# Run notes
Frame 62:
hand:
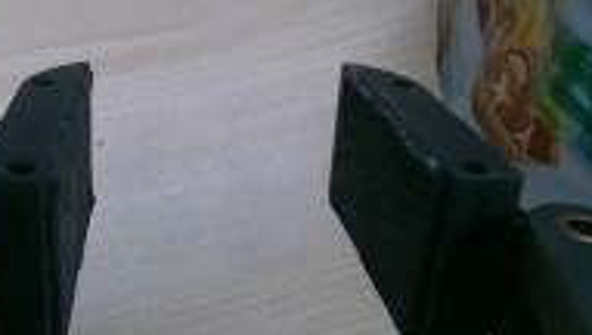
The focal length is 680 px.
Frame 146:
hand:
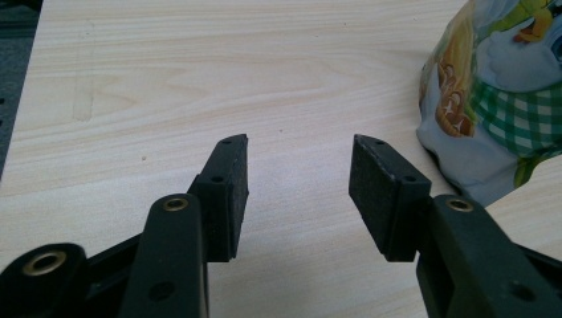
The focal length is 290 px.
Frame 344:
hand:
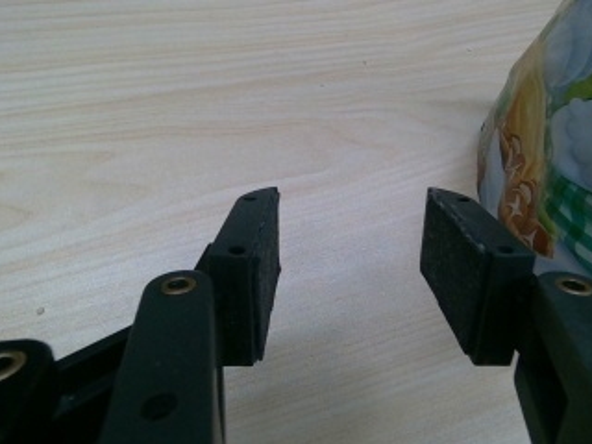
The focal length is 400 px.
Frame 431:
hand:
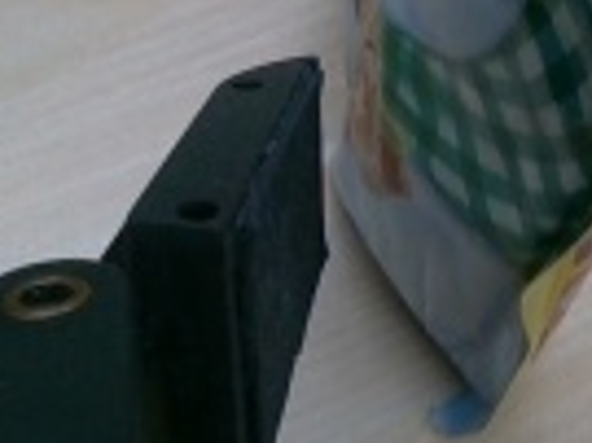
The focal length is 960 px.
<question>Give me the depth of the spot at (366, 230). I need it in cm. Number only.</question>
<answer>15.2</answer>
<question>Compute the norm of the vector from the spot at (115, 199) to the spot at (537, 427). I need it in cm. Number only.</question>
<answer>8.0</answer>
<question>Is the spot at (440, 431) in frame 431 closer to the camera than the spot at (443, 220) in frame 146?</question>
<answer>nope</answer>
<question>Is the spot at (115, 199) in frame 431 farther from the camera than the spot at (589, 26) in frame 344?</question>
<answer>yep</answer>
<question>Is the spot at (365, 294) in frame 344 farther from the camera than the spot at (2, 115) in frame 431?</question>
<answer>nope</answer>
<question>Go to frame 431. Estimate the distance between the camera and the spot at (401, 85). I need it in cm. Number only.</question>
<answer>12.4</answer>
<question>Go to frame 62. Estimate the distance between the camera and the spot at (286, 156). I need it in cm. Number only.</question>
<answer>16.6</answer>
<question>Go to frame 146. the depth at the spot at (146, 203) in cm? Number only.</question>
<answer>13.7</answer>
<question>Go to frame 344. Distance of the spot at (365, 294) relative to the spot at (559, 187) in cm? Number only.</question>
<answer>7.0</answer>
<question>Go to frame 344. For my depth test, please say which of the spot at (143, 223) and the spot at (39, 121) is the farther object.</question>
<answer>spot at (39, 121)</answer>
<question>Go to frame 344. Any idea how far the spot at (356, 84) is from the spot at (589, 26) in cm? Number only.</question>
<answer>11.3</answer>
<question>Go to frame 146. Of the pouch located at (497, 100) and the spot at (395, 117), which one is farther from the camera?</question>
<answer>spot at (395, 117)</answer>
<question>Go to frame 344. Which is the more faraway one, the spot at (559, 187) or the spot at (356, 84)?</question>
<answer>spot at (356, 84)</answer>
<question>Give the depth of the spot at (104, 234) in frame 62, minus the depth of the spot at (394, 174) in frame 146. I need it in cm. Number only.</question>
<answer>6.2</answer>
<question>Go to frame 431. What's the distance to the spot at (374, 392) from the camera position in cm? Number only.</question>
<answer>15.5</answer>
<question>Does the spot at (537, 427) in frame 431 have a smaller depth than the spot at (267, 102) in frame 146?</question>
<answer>yep</answer>
